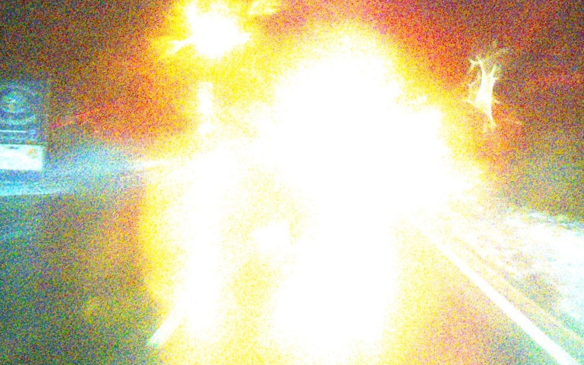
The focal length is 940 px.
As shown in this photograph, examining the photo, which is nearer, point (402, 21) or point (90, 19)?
point (90, 19)

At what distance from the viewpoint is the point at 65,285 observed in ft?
31.7

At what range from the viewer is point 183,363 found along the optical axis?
6578mm

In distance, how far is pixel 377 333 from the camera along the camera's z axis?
7566mm

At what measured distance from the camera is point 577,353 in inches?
267

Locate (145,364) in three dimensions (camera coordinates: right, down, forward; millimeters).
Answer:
(-989, 1173, 6515)

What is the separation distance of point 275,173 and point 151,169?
16578 millimetres

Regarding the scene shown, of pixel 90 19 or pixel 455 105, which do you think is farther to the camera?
pixel 455 105

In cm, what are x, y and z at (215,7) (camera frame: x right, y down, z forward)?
(-362, -791, 4452)

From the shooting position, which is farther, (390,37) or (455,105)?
(390,37)

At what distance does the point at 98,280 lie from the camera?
33.2 feet

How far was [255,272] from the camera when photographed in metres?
10.6

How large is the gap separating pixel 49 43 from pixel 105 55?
13.3 ft

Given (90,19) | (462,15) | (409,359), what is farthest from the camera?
(462,15)

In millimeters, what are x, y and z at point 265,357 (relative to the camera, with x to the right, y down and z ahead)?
(-187, 1213, 6932)

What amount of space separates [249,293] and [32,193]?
14.4 metres

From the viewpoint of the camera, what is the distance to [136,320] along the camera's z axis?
316 inches

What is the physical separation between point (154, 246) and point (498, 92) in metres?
32.7

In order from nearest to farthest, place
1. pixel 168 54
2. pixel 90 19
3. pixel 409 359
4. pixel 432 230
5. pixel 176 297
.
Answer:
pixel 409 359 → pixel 176 297 → pixel 432 230 → pixel 90 19 → pixel 168 54

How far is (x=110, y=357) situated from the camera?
6.70 meters

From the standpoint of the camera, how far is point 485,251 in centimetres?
1233

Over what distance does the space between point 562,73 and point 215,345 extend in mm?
35064

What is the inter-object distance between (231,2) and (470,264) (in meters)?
34.5
